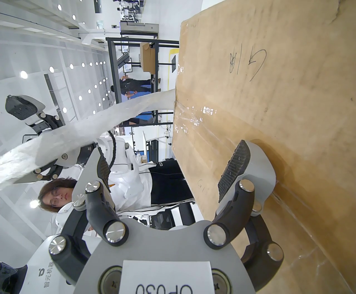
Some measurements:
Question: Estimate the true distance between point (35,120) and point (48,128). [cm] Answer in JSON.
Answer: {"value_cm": 2.3}

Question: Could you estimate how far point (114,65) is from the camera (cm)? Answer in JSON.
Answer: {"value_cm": 110.4}

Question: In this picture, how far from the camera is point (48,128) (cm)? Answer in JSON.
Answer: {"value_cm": 22.6}

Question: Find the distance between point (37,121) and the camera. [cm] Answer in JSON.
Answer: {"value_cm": 21.8}

